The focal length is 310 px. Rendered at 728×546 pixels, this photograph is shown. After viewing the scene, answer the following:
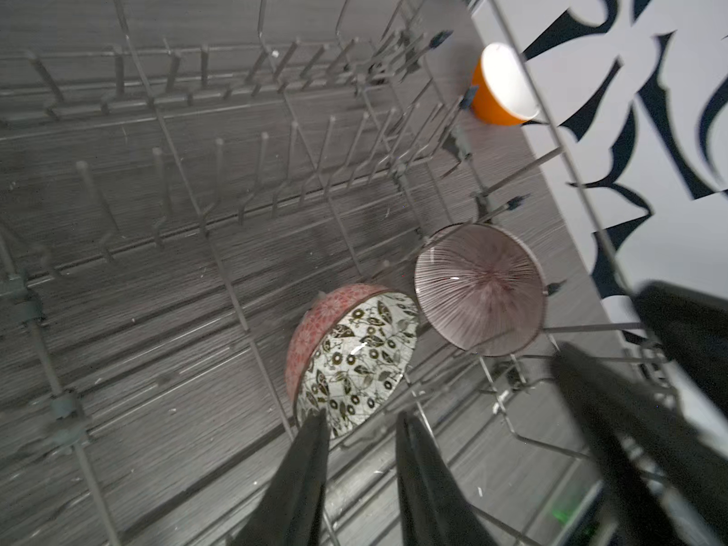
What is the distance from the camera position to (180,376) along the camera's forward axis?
233 millimetres

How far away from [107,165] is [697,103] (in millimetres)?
672

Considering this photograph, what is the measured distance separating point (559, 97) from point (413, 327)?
0.505m

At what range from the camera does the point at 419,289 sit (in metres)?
0.295

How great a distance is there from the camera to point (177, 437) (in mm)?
225

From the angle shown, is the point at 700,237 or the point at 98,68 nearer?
the point at 98,68

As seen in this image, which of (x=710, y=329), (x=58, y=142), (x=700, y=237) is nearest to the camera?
(x=710, y=329)

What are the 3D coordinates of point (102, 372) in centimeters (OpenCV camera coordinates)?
(-18.4, 6.5, 21.2)

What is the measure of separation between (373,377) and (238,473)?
0.124 m

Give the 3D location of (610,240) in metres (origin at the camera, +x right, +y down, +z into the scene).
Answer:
(0.416, -0.051, 0.525)

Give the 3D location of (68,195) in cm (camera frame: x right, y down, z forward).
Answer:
(-22.3, -5.5, 22.3)

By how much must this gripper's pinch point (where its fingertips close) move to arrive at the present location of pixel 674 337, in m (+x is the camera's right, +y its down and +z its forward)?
(0.125, -0.024, 0.028)

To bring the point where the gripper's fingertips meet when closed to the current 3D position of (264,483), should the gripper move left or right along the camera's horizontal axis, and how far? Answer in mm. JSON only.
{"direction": "left", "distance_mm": 77}

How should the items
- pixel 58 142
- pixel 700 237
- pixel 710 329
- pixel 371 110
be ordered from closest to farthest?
1. pixel 710 329
2. pixel 58 142
3. pixel 371 110
4. pixel 700 237

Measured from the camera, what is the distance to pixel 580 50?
47.3 cm

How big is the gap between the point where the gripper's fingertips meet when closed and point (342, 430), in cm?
16.4

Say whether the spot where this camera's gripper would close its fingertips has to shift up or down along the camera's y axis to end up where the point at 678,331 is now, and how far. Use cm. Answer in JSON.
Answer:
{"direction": "up", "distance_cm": 2.6}

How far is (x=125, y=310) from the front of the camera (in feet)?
0.739

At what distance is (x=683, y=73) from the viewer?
400 mm

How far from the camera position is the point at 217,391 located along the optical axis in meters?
0.242

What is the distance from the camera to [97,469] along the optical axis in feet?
0.663

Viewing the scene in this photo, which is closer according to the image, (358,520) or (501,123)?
(358,520)

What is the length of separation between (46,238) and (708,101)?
714 millimetres

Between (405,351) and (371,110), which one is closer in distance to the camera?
(405,351)

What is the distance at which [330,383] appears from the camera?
258mm

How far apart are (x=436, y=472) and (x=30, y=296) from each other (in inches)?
10.84
